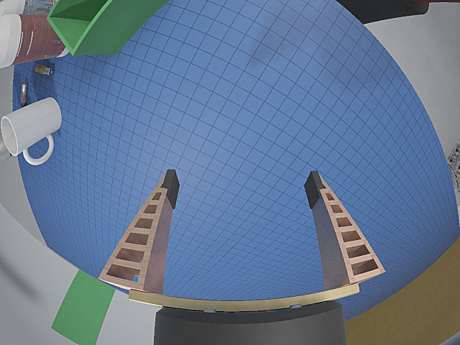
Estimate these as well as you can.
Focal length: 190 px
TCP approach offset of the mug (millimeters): 73
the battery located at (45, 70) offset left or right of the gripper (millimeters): 309 left
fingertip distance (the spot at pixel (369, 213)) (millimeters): 330
